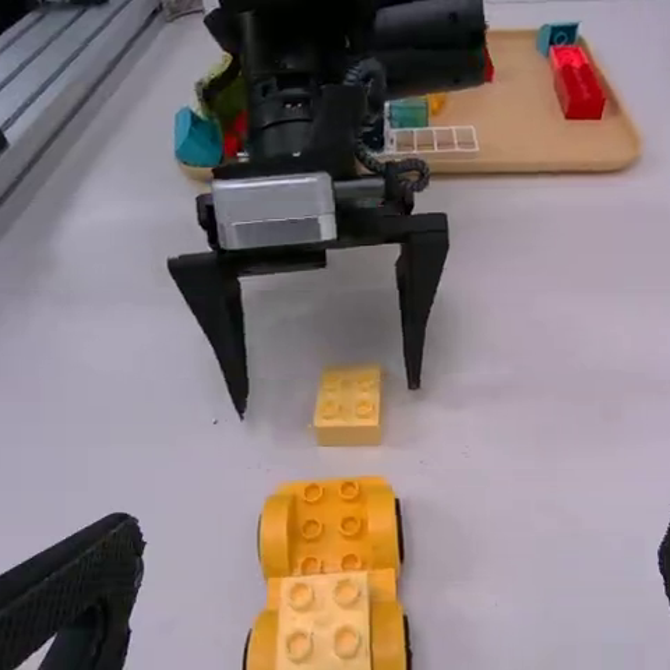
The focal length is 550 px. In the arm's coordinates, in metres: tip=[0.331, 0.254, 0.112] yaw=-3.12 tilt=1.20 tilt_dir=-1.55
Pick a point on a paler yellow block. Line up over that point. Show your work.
Paler yellow block: pixel (325, 623)
Going straight down, the gripper lands: below the image
Error right in the image ≈ -0.029 m
Error up in the image ≈ 0.018 m
Image right, in the arm's axes = (cos(yaw), sin(yaw)) = (cos(-3.12), sin(-3.12)) = (-1.000, -0.022)
Image up, in the arm's axes = (-sin(yaw), cos(yaw)) = (0.022, -1.000)
Move = error right × image right + error up × image up = -0.029 × (-1.000, -0.022) + 0.018 × (0.022, -1.000) = (0.029, -0.017) m
New position = tip + move = (0.331, 0.254) + (0.029, -0.017) = (0.360, 0.237) m
Length of the move = √(0.029² + (-0.017)²) = 0.034 m
Lined up to begin with (within 0.02 m)? 0.034 ≥ 0.02, so no
